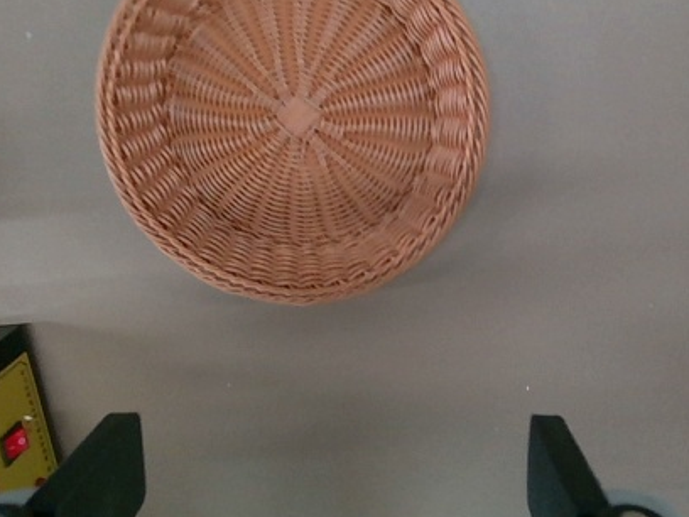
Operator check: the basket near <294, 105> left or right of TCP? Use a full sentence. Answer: The basket near <294, 105> is positioned to the gripper's left.
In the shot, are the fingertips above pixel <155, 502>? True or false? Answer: True.
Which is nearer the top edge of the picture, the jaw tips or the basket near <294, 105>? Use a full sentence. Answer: The basket near <294, 105> is nearer the top of the picture than the jaw tips.
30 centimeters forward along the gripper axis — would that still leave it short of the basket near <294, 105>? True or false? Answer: True.
